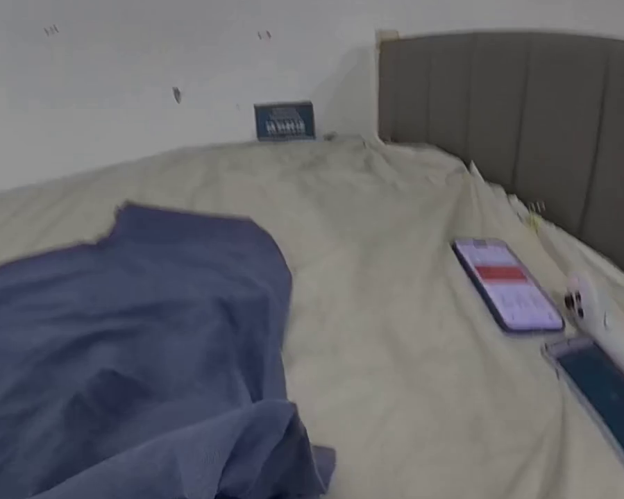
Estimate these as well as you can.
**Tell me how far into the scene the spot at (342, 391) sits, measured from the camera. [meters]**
0.275

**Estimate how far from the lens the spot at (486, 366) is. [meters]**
0.303

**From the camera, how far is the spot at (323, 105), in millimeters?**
1200

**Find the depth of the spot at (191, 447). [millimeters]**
110

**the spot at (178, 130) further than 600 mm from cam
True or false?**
true

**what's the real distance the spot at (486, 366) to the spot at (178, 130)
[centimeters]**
107.2

